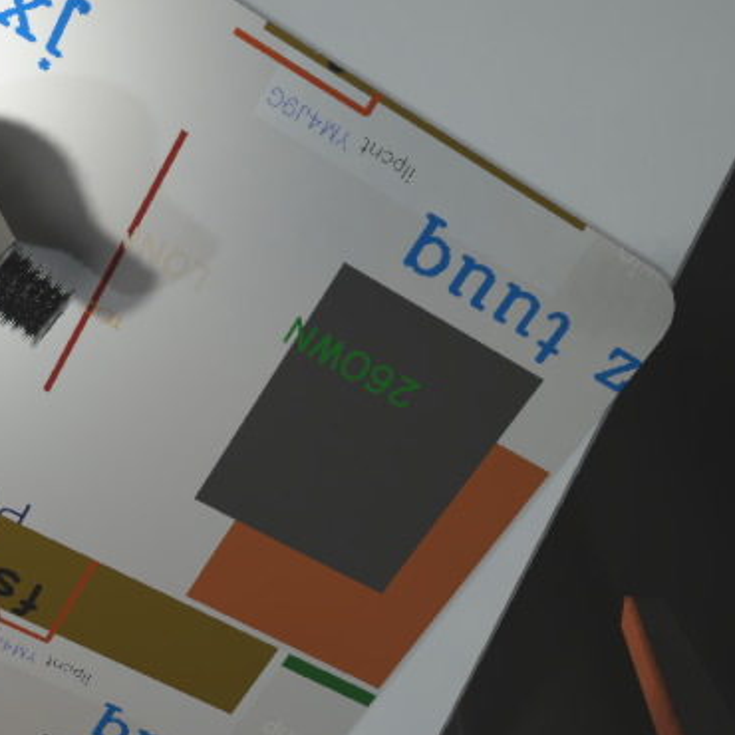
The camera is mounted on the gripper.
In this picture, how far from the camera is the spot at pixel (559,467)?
24.4 cm
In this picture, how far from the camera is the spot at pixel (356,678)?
27.0 cm
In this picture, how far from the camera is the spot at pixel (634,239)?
22.0 cm
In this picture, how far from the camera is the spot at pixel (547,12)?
20.0 cm
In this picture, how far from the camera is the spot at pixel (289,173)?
21.3 cm
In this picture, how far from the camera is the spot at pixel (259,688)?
27.2 cm
